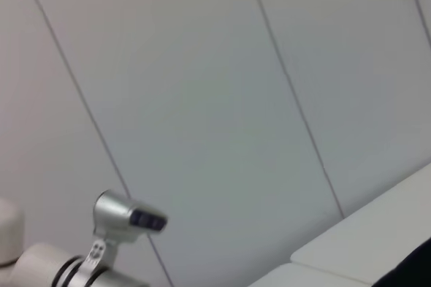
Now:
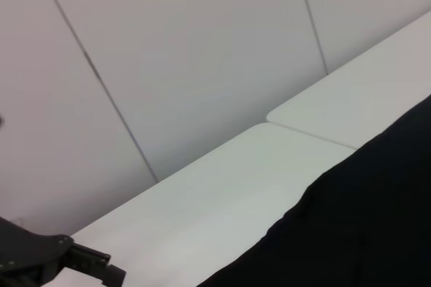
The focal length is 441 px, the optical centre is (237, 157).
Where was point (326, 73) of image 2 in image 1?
[342, 215]
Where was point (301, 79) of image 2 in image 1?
[320, 222]
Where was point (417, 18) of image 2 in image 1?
[419, 167]
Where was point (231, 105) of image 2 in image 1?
[257, 247]
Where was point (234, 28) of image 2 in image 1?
[258, 181]
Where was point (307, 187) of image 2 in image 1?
out of view
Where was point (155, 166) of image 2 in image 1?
out of view
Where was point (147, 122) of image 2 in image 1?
[182, 265]
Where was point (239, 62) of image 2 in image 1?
[264, 209]
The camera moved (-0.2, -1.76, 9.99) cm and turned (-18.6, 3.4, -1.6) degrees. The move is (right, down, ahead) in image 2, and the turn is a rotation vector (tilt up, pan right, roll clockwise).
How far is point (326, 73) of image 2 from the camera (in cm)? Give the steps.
Match in image 1: (342, 215)
Lens distortion: small
Without the rotation = (342, 215) rotated by (18.6, -3.4, 1.6) degrees = (316, 73)
Disparity in x = 316 - 326 = -10 px
Pixels from centre = 316 - 237 = 79 px
Depth = (focal length × move right - pixels from centre × move ahead) / disparity = (441 × (-0.2) - 79 × 9.99) / (-10) = (-88.2 - 789.21) / (-10) = -877.41 / (-10) = 87.7 cm
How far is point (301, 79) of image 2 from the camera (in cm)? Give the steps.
Match in image 1: (320, 222)
Lens distortion: small
Without the rotation = (320, 222) rotated by (18.6, -3.4, 1.6) degrees = (293, 80)
Disparity in x = 293 - 301 = -8 px, too small to triangulate
Estimated depth ≈ 86.0 cm
